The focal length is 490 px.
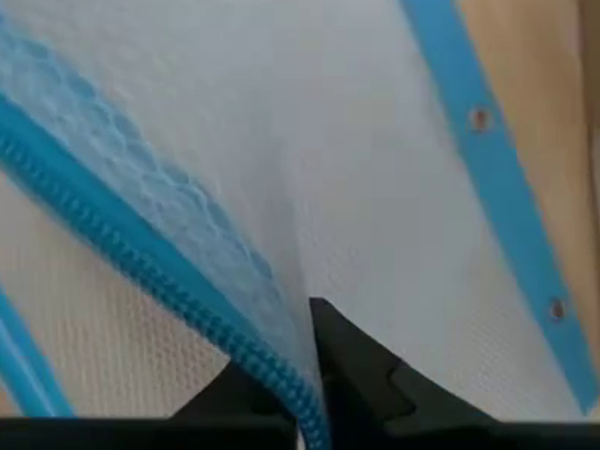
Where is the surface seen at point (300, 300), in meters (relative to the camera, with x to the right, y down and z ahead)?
(-0.001, 0.034, 0.227)

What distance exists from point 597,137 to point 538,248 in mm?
64

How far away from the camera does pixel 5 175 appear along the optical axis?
0.592 ft

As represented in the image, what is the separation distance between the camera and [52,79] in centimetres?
18.4

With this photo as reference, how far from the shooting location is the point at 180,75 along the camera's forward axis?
0.20m

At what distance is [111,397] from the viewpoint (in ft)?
0.66

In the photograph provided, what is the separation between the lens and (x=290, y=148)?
0.719ft

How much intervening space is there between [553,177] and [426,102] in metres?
0.09

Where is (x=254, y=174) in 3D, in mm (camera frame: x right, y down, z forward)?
(-20, -22, 215)

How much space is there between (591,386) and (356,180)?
190 mm

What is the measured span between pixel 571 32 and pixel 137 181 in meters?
0.23

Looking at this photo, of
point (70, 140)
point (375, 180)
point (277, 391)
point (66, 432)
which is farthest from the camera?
point (375, 180)

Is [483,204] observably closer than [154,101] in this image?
No

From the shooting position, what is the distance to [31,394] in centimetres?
19.1

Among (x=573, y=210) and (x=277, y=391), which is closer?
(x=277, y=391)

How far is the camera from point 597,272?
0.939 feet

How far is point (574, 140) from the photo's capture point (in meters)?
0.27

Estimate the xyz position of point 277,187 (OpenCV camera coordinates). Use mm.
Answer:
(-11, -16, 219)

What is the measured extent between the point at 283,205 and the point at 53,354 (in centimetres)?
11.5

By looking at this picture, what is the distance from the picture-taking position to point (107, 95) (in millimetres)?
192

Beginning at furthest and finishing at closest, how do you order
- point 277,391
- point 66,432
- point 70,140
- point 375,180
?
point 375,180, point 70,140, point 277,391, point 66,432

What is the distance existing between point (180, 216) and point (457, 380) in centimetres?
16.7
